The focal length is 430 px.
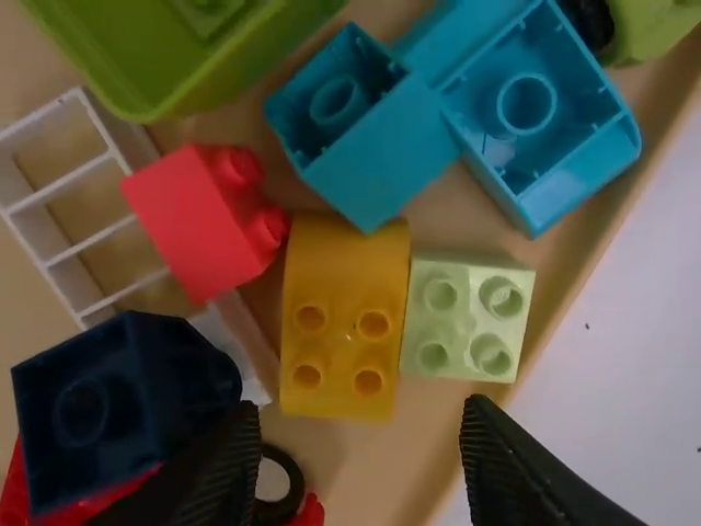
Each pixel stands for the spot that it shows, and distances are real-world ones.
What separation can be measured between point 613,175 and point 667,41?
0.030 m

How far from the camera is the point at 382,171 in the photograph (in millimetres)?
99

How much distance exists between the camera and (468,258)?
4.59 inches

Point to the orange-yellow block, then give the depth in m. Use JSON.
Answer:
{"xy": [338, 345], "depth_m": 0.113}

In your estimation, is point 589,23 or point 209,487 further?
point 589,23

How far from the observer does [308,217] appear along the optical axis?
116 millimetres

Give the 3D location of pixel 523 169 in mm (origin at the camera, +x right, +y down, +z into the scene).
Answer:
(38, -23, 100)

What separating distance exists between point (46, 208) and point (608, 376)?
7.23 inches

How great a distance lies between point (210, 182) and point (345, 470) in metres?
0.108

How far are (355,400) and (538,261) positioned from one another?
6.7 centimetres

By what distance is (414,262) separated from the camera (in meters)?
0.110

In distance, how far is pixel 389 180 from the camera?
3.98 inches

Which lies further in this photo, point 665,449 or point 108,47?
point 665,449

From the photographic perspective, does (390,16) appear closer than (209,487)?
No

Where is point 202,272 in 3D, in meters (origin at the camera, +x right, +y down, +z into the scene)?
(-0.036, 0.001, 0.097)

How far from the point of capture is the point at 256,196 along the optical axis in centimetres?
11.0

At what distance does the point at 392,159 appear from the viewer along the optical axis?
0.321ft

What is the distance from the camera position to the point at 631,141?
99 mm

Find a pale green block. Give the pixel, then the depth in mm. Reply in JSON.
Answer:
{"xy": [469, 319], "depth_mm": 112}
